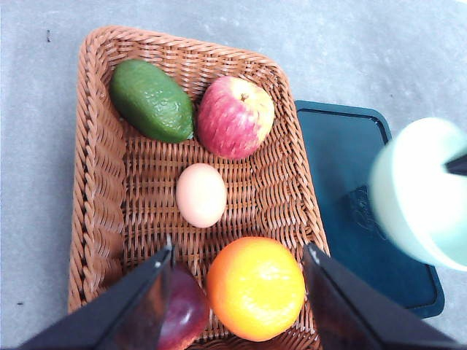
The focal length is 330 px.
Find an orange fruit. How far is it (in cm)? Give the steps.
Location: (255, 284)
Endpoints: (229, 244), (282, 331)
Apparent size = sqrt((282 - 229)^2 + (331 - 244)^2) = 102 px
True size ≈ 7.4 cm
Depth = focal length * true size / apparent size = 330 * 7.4 / 102 = 23.9 cm
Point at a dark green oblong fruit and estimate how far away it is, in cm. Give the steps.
Location: (149, 100)
Endpoints: (134, 125), (172, 79)
Apparent size = sqrt((172 - 134)^2 + (125 - 79)^2) = 60 px
True size ≈ 5.4 cm
Depth = focal length * true size / apparent size = 330 * 5.4 / 60 = 29.7 cm
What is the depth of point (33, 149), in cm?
28.9
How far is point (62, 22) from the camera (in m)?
0.35
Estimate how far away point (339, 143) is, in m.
0.43
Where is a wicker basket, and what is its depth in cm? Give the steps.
Location: (125, 213)
Endpoints: (75, 171), (297, 123)
Apparent size = sqrt((297 - 75)^2 + (171 - 123)^2) = 227 px
True size ≈ 20.5 cm
Depth = focal length * true size / apparent size = 330 * 20.5 / 227 = 29.8 cm
